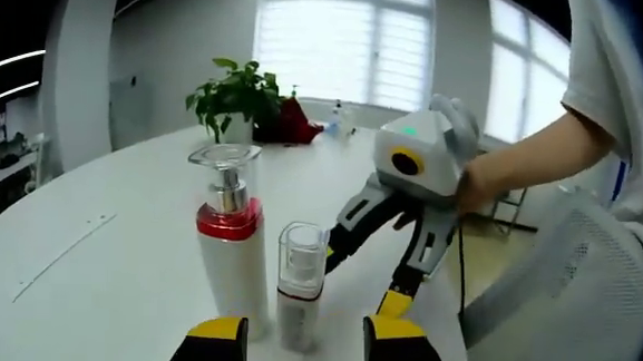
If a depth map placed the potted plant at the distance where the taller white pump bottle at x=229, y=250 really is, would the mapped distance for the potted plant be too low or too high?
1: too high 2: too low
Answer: 2
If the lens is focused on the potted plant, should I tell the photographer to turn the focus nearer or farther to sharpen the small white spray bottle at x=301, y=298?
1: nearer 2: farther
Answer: 1
